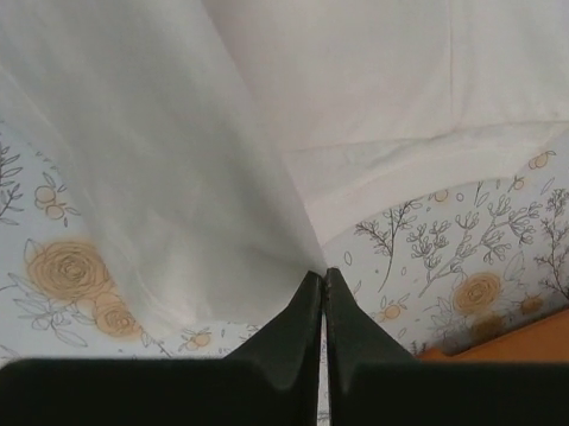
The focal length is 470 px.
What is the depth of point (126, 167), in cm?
20.3
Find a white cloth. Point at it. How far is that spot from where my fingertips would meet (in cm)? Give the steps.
Where the fingertips would meet: at (322, 271), depth ≈ 14.9 cm
White cloth: at (410, 57), depth ≈ 24.0 cm
Ahead = object depth − fingertip depth = 24.0 − 14.9 = 9.1 cm
Right of the fingertips ≈ 4.4 cm
Down from the fingertips ≈ -9.9 cm
Total distance = √(ahead² + right² + down²) = √(9.1² + 4.4² + (-9.9)²) = 14.1 cm
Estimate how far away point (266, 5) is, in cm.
21.0
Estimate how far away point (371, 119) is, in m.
0.251
